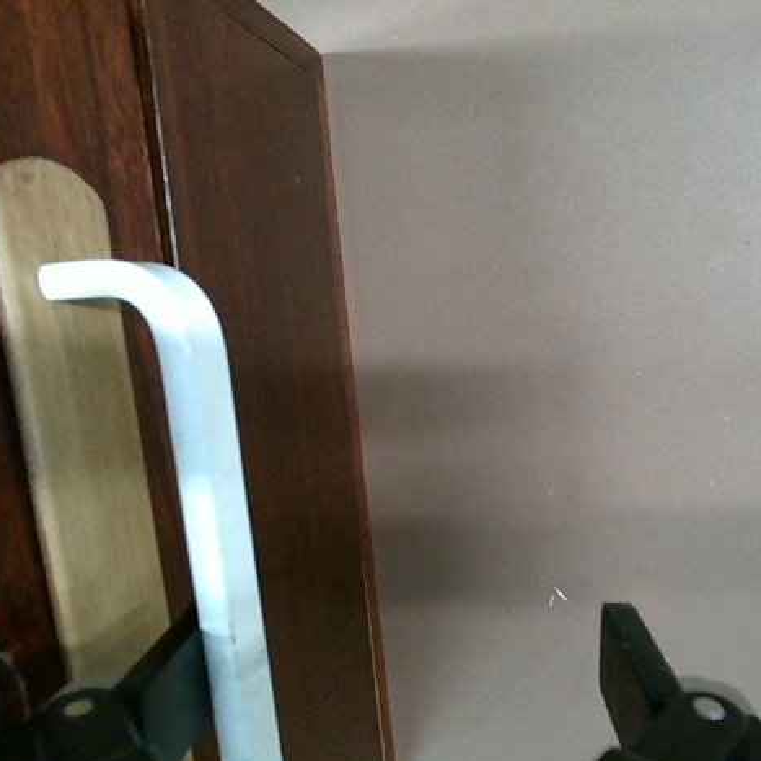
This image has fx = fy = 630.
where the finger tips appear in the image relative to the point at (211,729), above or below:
above
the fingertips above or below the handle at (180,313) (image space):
below
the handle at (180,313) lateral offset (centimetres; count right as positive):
-4
